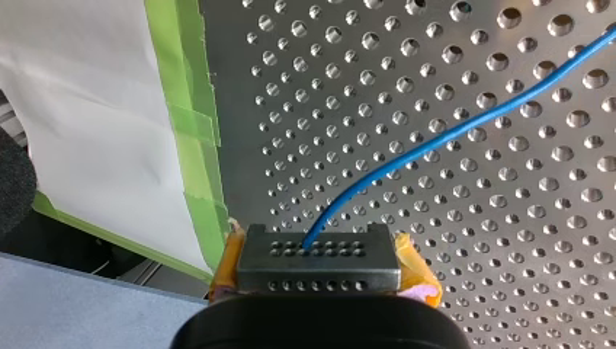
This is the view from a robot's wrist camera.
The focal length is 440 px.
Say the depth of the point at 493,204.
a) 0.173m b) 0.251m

b

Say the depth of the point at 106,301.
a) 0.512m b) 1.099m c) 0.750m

a

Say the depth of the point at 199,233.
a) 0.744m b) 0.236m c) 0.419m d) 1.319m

c

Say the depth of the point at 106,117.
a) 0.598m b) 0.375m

b

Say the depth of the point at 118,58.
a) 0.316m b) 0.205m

a

